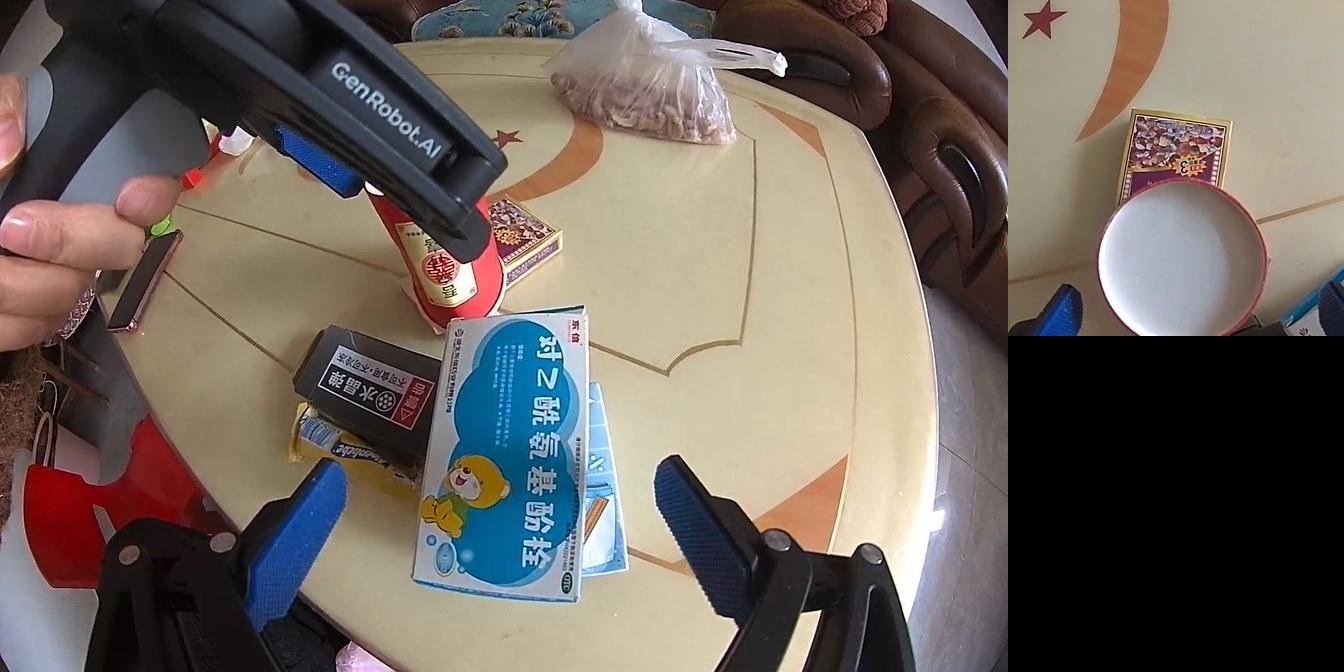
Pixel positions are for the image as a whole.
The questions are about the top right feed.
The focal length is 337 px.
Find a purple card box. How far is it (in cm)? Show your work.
Pixel: (1176, 148)
Opposite edges: (1123, 155), (1225, 169)
Apparent size = √((1225 - 1123)² + (169 - 155)²) = 103 px
Physical size ≈ 5.9 cm
Depth = focal length · physical size / apparent size = 337 · 5.9 / 103 = 19.3 cm
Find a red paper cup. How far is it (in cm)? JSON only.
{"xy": [1184, 263], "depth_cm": 9.9}
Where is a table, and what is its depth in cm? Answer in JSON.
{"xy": [1258, 27], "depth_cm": 21.8}
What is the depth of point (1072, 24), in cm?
21.4
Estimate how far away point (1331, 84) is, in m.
0.22
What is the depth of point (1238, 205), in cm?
10.2
